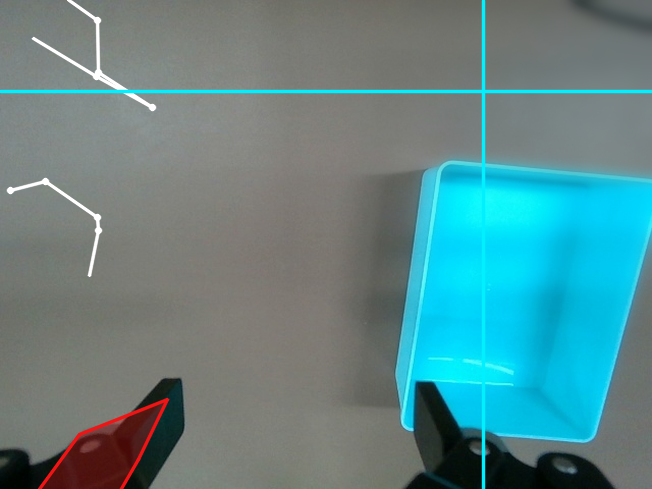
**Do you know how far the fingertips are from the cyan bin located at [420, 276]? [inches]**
12.0 inches

